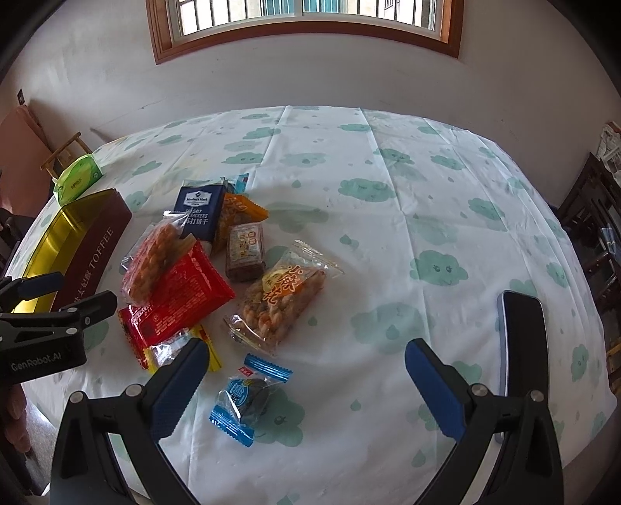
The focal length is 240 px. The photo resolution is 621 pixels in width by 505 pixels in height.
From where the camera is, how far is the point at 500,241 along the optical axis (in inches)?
8.98

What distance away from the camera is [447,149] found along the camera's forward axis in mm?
362

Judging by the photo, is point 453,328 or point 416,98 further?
point 416,98

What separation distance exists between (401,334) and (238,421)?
0.137m

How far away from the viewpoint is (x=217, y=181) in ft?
0.697

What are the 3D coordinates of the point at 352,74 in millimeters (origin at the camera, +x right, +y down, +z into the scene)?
(222, -911, 831)

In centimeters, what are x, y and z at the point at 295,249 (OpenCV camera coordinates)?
(-0.9, -1.8, 22.1)

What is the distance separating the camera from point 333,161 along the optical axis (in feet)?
1.031

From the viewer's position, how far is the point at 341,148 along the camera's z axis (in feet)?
1.115

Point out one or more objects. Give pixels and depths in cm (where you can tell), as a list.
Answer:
- cloud-print tablecloth [388, 163]: 31.5 cm
- blue cracker pack [200, 210]: 20.4 cm
- open toffee tin [97, 253]
- small blue-wrapped sweet [245, 396]: 13.2 cm
- wooden stool [64, 154]
- twist-snack bag [283, 297]: 17.2 cm

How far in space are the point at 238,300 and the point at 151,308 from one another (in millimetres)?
76

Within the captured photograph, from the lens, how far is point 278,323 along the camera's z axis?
0.165 metres

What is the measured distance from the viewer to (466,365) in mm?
153

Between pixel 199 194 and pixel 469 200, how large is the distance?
1.129 feet

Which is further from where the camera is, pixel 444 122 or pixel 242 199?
pixel 444 122

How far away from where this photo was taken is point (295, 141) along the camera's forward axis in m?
0.356

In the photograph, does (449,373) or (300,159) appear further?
(300,159)

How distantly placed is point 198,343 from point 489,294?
25.2 cm
